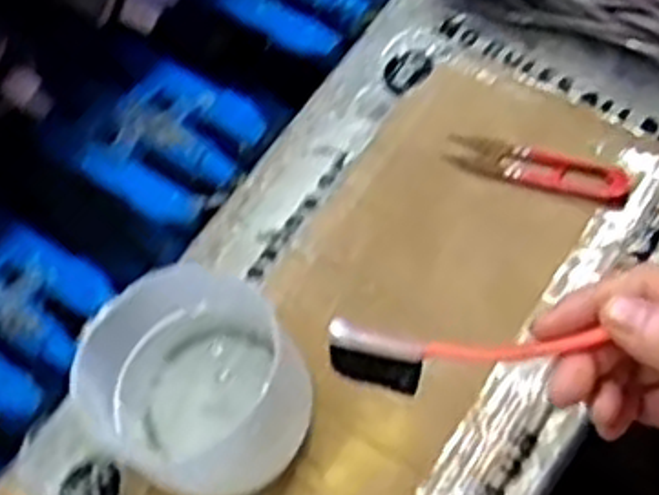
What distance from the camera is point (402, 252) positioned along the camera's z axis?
0.598 metres

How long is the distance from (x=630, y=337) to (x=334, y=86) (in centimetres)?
30.9

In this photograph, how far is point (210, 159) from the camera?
0.681m

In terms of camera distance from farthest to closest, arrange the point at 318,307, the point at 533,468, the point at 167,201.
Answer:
1. the point at 167,201
2. the point at 318,307
3. the point at 533,468

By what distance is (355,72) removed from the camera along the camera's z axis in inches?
25.98

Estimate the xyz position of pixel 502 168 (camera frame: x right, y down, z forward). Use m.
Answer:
(0.096, -0.043, 0.602)

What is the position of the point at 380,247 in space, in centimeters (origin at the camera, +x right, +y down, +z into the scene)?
(2.8, 0.0, 60.1)

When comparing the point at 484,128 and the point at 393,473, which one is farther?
the point at 484,128

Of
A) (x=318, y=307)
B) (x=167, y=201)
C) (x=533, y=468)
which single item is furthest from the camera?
(x=167, y=201)

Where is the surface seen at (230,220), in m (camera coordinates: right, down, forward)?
(-0.055, -0.016, 0.634)

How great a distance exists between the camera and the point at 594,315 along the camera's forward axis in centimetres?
41.5

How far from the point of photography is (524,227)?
1.929 feet

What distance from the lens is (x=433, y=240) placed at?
0.596 m

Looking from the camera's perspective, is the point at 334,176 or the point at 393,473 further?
the point at 334,176

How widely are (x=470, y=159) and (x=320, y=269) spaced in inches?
4.05

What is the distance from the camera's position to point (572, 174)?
1.932 feet

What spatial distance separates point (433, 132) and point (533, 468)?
0.646 ft

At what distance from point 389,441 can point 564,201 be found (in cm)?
15.9

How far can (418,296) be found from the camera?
1.946 feet

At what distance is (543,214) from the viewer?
58.7cm

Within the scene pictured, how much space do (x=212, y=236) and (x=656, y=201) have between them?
0.248 meters

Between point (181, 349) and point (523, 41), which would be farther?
point (523, 41)

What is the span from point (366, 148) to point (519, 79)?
97mm
